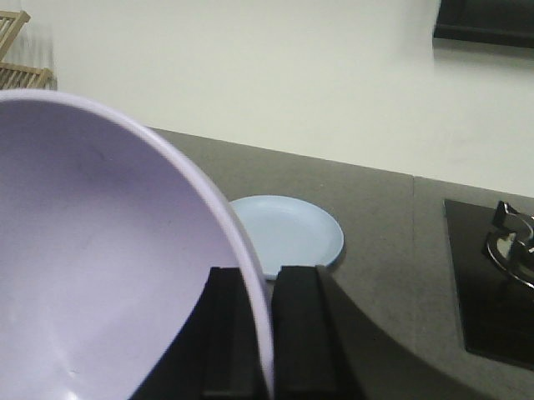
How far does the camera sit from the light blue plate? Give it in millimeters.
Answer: 684 mm.
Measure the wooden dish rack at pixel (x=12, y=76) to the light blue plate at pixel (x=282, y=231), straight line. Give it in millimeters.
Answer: 919 mm.
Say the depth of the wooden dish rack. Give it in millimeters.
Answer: 1122 mm.
